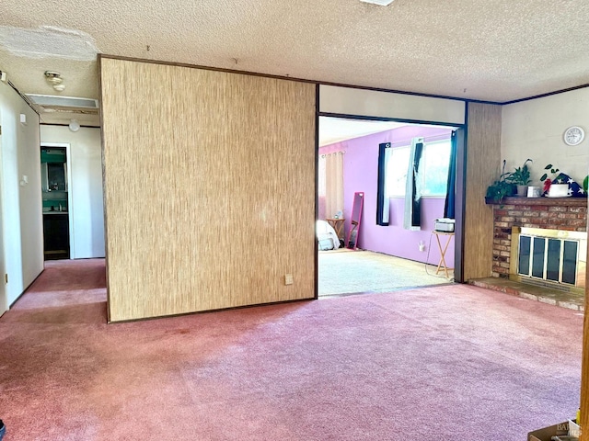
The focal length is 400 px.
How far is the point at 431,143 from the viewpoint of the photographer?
6660 mm

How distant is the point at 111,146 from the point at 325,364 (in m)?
2.56

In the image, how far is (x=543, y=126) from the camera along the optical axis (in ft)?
16.1

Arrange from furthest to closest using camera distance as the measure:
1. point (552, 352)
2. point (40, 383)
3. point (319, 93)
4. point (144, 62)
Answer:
point (319, 93), point (144, 62), point (552, 352), point (40, 383)

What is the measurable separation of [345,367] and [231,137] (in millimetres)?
2403

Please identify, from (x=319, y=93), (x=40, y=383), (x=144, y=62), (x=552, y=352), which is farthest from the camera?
(x=319, y=93)

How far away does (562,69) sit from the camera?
12.9 ft

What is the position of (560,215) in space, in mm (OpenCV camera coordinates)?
(3110, -59, 4660)

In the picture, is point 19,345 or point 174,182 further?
point 174,182

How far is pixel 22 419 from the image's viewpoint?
2.06 m

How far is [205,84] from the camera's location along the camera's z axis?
3797 mm

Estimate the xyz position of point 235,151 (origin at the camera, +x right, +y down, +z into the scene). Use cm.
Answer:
(-59, -69, 395)

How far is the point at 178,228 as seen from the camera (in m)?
3.77

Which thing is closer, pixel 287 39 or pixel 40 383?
pixel 40 383

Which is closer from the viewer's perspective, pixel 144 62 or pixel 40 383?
pixel 40 383

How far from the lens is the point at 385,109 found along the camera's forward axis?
4.71m

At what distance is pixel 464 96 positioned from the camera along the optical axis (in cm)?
504

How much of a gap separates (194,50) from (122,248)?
185cm

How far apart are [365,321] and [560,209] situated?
9.34 feet

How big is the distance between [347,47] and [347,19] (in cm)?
52

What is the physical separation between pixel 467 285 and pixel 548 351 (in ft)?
7.42

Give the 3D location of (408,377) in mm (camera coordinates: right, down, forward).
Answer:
(724, 999, 2533)

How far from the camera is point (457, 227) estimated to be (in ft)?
17.5
